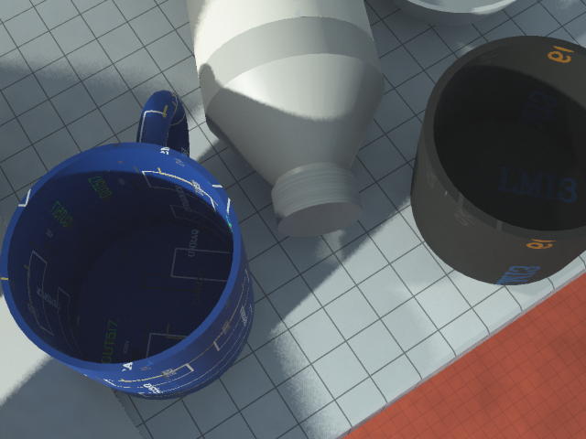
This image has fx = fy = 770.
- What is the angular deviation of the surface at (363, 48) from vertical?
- about 39°
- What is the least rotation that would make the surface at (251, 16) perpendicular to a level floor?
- about 73°
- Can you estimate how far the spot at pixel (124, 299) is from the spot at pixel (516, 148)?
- about 16.4 cm
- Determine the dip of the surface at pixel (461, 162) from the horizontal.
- about 0°
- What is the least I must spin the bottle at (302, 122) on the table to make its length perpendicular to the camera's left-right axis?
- about 6°
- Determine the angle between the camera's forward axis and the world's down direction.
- about 21°
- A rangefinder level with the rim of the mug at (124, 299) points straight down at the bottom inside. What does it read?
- about 6.4 cm
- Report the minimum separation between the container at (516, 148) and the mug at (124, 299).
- about 6.5 cm
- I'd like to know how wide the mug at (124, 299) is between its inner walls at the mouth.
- about 6.7 cm
